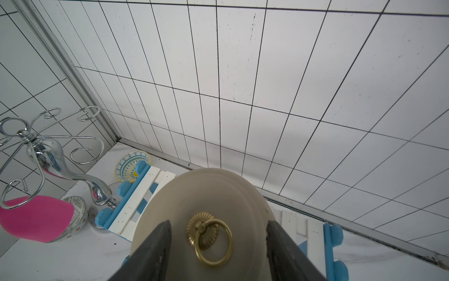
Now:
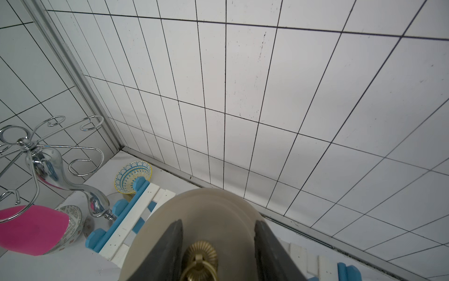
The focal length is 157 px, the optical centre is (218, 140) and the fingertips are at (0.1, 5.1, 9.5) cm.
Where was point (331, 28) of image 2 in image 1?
[317, 8]
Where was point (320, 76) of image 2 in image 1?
[308, 56]
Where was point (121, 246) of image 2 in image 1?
[128, 223]
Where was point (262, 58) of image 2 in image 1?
[252, 41]
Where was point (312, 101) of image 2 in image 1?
[301, 81]
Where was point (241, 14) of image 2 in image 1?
out of view
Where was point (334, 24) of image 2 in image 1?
[320, 3]
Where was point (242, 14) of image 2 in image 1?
out of view
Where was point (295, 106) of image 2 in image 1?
[285, 87]
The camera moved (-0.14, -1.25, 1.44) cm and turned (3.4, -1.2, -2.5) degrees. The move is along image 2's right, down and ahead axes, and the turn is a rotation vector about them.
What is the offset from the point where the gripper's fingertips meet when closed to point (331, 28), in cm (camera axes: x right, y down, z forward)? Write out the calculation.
Same point in image 1: (317, 8)
Lens distortion: small
With the camera's turn undone = (317, 8) rotated by (-3.4, 1.2, 2.5) degrees = (322, 26)
Disparity in x = 322 - 331 = -9 px, too small to triangulate
Estimated depth ≈ 19.6 cm
Right of the camera ≈ 14.2 cm
Down from the camera ≈ -13.1 cm
From the fingertips = (right, down, depth) - fingertips = (14.2, -13.1, 19.6) - (0.1, 5.1, 9.5) = (14.1, -18.2, 10.1) cm
Is that point where the fingertips would close? no
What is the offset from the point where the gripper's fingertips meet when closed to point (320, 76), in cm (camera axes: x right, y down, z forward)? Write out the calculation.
Same point in image 1: (308, 56)
Lens distortion: small
With the camera's turn undone = (308, 56) rotated by (-3.4, 1.2, 2.5) degrees = (313, 71)
Disparity in x = 313 - 320 = -7 px, too small to triangulate
Estimated depth ≈ 23.2 cm
Right of the camera ≈ 15.1 cm
Down from the camera ≈ -8.8 cm
From the fingertips = (right, down, depth) - fingertips = (15.1, -8.8, 23.2) - (0.1, 5.1, 9.5) = (15.0, -13.9, 13.7) cm
Is that point where the fingertips would close? no
